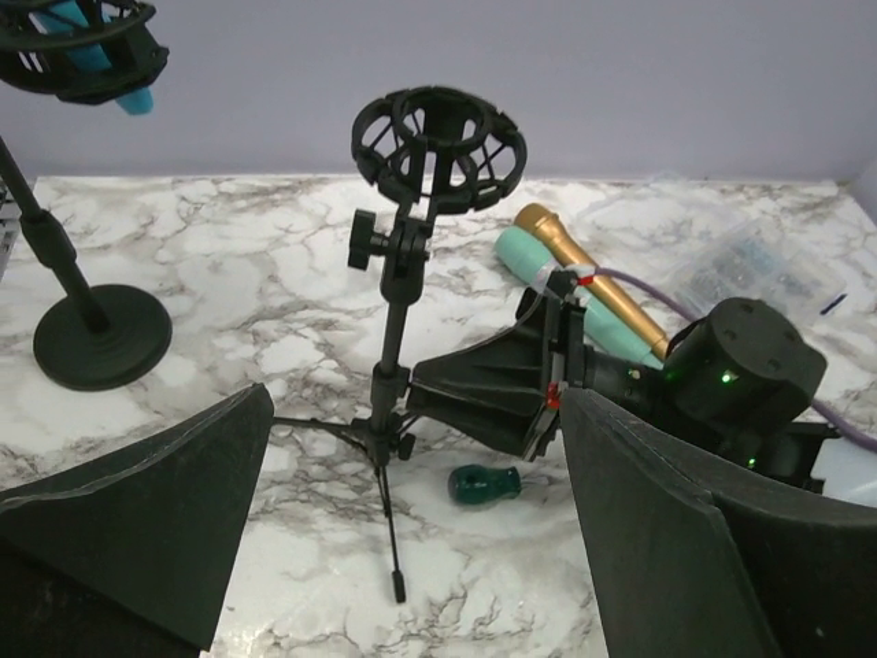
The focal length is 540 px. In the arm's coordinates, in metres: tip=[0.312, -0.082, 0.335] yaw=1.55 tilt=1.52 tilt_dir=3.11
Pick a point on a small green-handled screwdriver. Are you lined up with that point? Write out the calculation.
Small green-handled screwdriver: at (473, 485)
Where the gripper would land if it went straight down: (367, 612)
Offset right in the image ≈ 0.076 m
Offset up in the image ≈ 0.089 m
Image right, in the arm's axes = (cos(yaw), sin(yaw)) = (cos(1.55), sin(1.55)) = (0.021, 1.000)
Image up, in the arm's axes = (-sin(yaw), cos(yaw)) = (-1.000, 0.021)
Move = offset right * image right + offset up * image up = 0.076 * (0.021, 1.000) + 0.089 * (-1.000, 0.021) = (-0.087, 0.078) m
Goal = tip + move = (0.312, -0.082) + (-0.087, 0.078) = (0.225, -0.004) m
Distance to move = sqrt((-0.087)^2 + 0.078^2) = 0.117 m
Lined up (within 0.02 m)? 0.117 >= 0.02, so no
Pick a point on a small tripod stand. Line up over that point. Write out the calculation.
Small tripod stand: at (415, 124)
Where the gripper would land if it went straight down: (367, 612)
Offset right in the image ≈ -0.002 m
Offset up in the image ≈ 0.200 m
Image right, in the arm's axes = (cos(yaw), sin(yaw)) = (cos(1.55), sin(1.55)) = (0.021, 1.000)
Image up, in the arm's axes = (-sin(yaw), cos(yaw)) = (-1.000, 0.021)
Move = offset right * image right + offset up * image up = -0.002 * (0.021, 1.000) + 0.200 * (-1.000, 0.021) = (-0.200, 0.002) m
Goal = tip + move = (0.312, -0.082) + (-0.200, 0.002) = (0.112, -0.080) m
Distance to move = sqrt((-0.200)^2 + 0.002^2) = 0.200 m
Lined up before the move (within 0.02 m)? 0.200 >= 0.02, so no
